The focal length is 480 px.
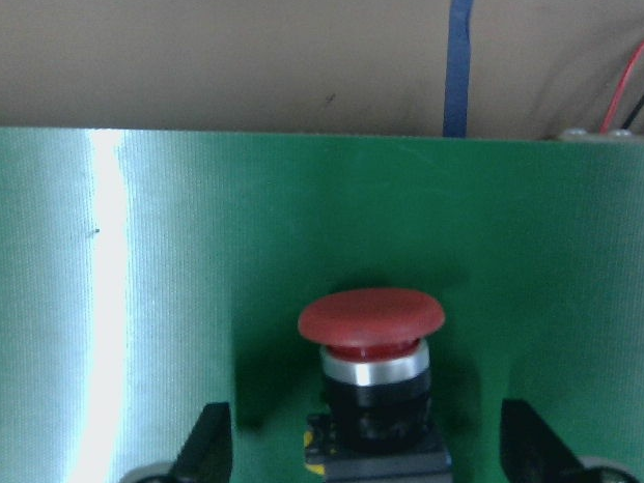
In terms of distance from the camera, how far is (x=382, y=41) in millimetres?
212

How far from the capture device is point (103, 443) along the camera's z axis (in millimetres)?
158

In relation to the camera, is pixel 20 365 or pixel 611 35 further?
pixel 611 35

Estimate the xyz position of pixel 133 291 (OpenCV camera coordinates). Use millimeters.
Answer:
(-60, 16, 154)

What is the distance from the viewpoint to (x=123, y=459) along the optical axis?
0.158 meters

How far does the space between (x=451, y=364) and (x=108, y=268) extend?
11.3 cm

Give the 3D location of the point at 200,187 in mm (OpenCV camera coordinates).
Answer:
(-38, -17, 150)

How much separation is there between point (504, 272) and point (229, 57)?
0.148 meters

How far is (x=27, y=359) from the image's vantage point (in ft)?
0.513

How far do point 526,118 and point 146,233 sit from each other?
0.545 feet

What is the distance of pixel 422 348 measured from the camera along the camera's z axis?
13.4 cm

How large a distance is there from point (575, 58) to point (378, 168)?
127 mm

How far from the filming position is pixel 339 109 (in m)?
0.215

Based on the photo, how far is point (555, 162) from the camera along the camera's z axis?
0.481 ft

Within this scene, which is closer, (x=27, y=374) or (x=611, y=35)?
(x=27, y=374)

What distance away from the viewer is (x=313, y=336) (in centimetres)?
13.5

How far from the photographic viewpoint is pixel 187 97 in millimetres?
216

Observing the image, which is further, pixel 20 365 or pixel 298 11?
pixel 298 11

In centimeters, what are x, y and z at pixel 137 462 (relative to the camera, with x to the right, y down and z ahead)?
(-6.0, 7.2, 15.8)

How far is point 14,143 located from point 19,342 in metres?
0.063

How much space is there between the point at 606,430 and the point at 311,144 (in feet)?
0.432
